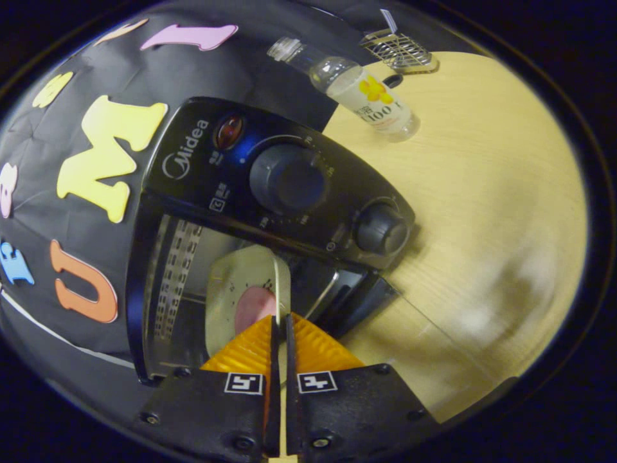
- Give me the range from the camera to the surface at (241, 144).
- 0.077m.
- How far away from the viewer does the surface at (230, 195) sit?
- 0.083m.
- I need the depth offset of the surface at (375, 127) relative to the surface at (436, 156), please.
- 0.039m.
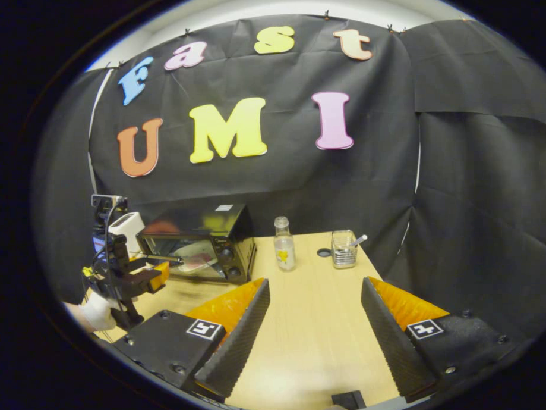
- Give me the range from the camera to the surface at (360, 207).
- 0.837m.
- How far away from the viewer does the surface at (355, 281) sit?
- 0.472m.
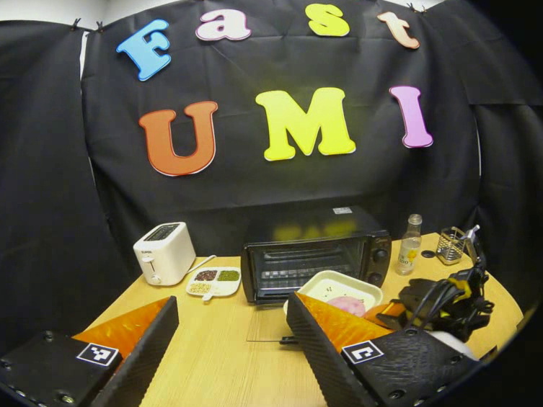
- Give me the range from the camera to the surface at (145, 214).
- 0.784m.
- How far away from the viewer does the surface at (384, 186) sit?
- 0.819m.
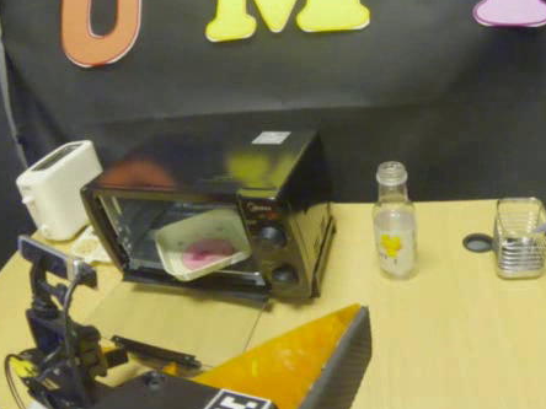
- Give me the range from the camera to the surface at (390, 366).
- 0.420m.
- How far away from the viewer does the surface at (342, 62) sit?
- 0.749m.
